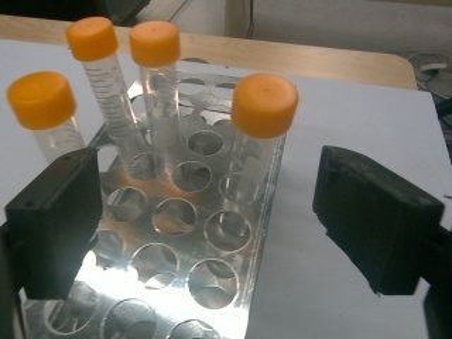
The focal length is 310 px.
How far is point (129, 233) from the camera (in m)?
0.13
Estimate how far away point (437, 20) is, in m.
1.73
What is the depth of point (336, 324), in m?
0.17
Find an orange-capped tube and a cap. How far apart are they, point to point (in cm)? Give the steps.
Orange-capped tube: pixel (266, 95), depth ≈ 9.8 cm
Cap: pixel (40, 93), depth ≈ 10.2 cm
Offset across the image ≈ 7.4 cm
Depth offset = 10.2 − 9.8 = 0.4 cm
Distance = √(offset across the image² + depth offset²) = √(7.4² + 0.4²) = 7.4 cm
